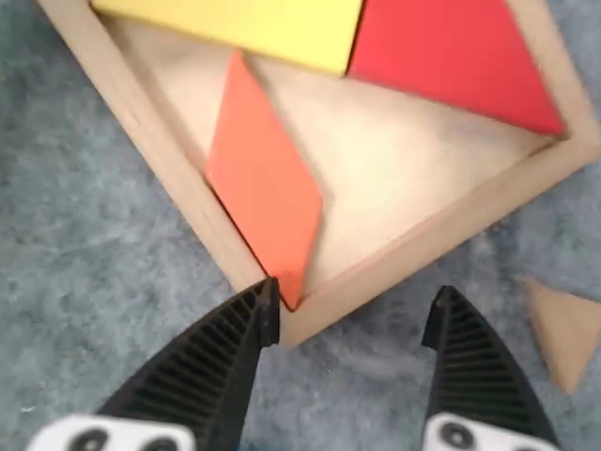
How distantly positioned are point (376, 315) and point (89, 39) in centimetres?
11.9

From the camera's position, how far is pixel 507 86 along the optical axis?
0.127 meters

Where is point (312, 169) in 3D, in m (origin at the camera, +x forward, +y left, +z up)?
(0.133, -0.005, 0.016)

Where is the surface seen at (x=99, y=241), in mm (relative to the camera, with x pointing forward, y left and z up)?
(131, 60, -7)

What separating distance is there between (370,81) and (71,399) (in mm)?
136

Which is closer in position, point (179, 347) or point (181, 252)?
point (179, 347)

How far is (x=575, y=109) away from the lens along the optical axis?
0.431 ft

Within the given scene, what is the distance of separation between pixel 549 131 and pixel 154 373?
0.130 m

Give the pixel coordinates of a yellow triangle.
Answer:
(243, 24)

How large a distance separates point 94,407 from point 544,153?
16.3 cm

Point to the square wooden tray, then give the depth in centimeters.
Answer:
[451, 226], 13.2 centimeters

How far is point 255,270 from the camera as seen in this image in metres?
0.131

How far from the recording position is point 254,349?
0.352 ft

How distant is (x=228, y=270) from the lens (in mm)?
131

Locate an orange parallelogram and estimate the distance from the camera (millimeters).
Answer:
(265,178), 127 millimeters

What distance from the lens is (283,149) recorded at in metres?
0.127

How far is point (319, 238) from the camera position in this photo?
13.6 cm

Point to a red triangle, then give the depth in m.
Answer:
[451, 55], 0.124 m

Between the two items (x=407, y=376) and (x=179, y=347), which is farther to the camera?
(x=407, y=376)

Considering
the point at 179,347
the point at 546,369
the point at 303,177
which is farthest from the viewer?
the point at 546,369

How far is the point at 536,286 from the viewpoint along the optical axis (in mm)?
147

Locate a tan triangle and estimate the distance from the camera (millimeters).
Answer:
[564,328], 147 millimeters
